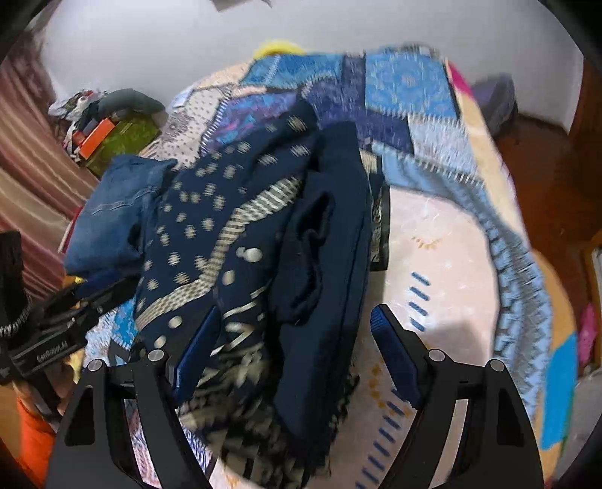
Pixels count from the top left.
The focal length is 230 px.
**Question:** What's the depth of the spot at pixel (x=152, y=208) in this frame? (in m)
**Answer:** 0.290m

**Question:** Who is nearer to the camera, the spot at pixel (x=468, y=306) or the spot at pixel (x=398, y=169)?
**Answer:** the spot at pixel (x=468, y=306)

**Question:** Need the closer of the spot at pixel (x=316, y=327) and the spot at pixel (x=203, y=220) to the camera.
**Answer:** the spot at pixel (x=316, y=327)

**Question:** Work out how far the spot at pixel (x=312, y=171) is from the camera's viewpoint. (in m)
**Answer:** 0.153m

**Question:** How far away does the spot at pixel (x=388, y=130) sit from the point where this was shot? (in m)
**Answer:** 0.323m

